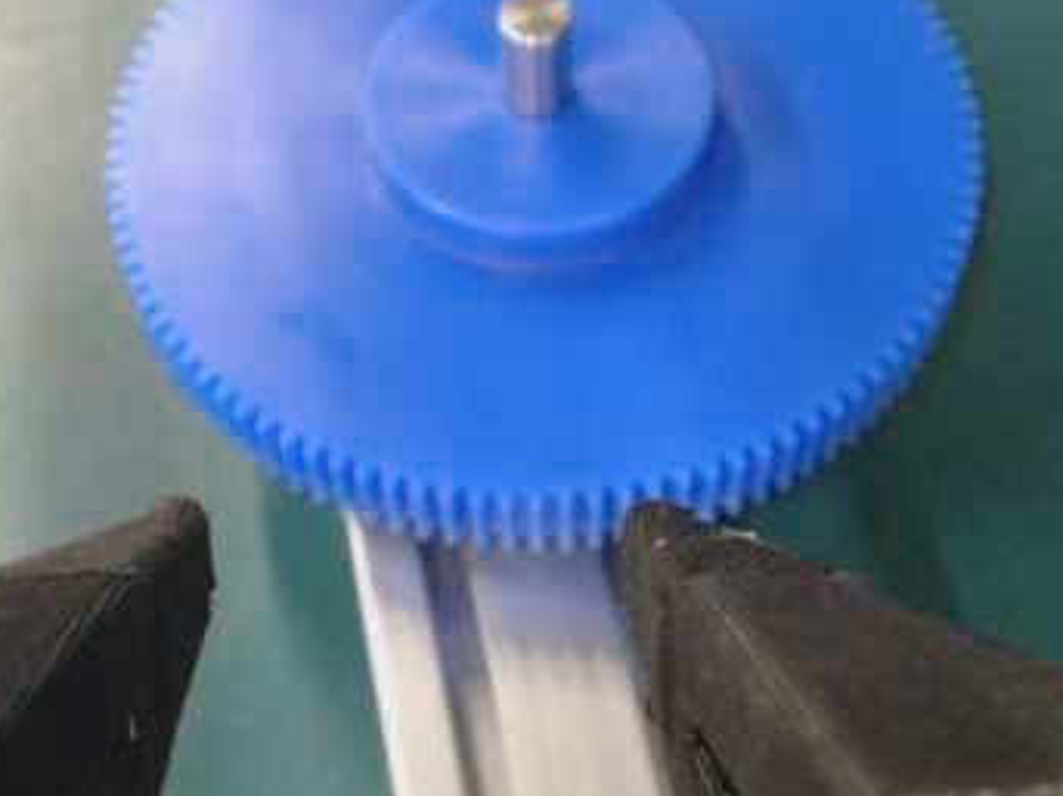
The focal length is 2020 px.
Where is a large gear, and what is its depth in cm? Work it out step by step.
Pixel: (491, 323)
Opposite edges: (133, 288), (968, 88)
Span in pixels = sqrt((968 - 133)**2 + (288 - 88)**2) = 859 px
True span ~ 14.8 cm
Depth = focal length * true span / span in pixels = 2020 * 14.8 / 859 = 34.8 cm
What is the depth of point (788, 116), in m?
0.348
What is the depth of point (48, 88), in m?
0.431
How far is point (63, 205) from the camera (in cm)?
41.4
